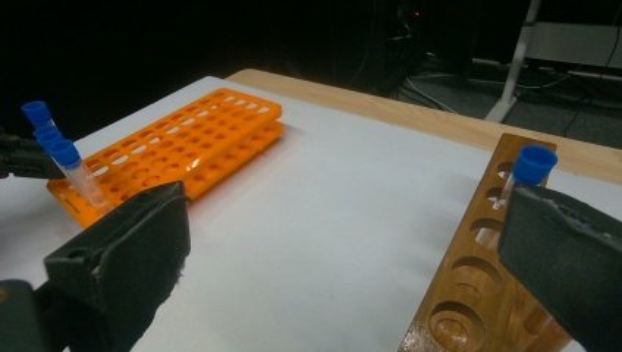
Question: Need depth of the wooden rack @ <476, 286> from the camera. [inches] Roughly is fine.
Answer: 6 inches

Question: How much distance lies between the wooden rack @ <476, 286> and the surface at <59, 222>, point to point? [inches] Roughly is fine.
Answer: 16 inches

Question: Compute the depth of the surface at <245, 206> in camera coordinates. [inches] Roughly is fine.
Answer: 13 inches

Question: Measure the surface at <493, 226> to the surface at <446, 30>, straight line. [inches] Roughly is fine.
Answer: 71 inches

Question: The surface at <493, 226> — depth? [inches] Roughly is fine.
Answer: 7 inches

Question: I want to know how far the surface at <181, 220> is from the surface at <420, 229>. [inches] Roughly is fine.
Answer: 10 inches

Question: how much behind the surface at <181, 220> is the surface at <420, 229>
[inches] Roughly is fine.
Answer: 8 inches

